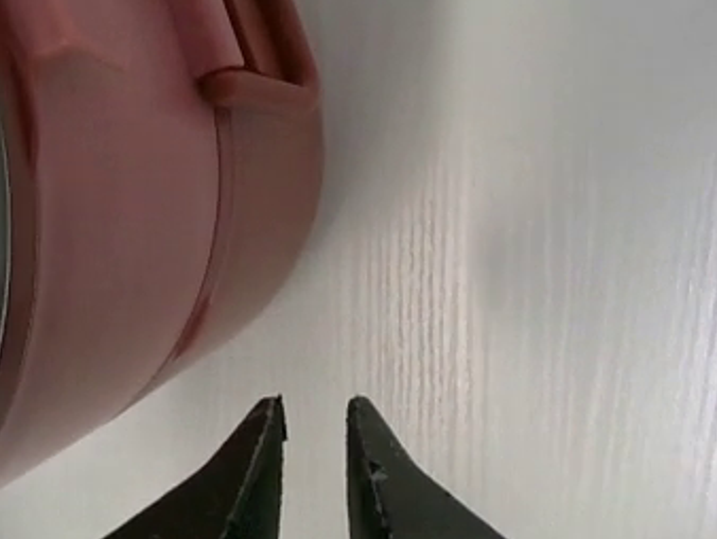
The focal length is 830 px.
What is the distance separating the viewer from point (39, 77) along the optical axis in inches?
4.30

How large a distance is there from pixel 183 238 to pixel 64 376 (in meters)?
0.038

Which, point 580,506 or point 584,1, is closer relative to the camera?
point 584,1

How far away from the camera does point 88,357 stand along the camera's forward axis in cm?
13.6

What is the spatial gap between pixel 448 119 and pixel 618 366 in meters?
0.090

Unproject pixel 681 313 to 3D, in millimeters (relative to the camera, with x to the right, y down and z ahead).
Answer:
(94, 13, 245)

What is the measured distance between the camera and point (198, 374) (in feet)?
0.945

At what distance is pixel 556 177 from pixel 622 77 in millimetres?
33

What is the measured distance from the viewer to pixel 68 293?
123 mm

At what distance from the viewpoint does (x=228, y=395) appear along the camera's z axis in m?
0.286

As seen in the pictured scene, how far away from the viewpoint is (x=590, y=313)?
0.826ft

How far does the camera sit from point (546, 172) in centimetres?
24.8

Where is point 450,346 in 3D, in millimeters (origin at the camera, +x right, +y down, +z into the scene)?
(29, 25, 264)

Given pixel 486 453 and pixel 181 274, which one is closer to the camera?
pixel 181 274

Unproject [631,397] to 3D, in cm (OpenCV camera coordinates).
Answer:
(8.2, 3.9, 25.3)

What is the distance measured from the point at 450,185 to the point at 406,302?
0.129ft

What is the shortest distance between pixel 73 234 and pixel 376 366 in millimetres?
163

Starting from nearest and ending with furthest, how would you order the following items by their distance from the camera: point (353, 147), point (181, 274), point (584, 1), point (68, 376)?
point (68, 376) → point (181, 274) → point (584, 1) → point (353, 147)

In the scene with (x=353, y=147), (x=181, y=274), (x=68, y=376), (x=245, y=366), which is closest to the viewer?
(x=68, y=376)

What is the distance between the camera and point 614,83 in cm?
24.0

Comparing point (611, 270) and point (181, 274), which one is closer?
point (181, 274)

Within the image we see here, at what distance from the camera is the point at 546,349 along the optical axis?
25.7 cm

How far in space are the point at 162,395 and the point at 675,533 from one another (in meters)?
0.176
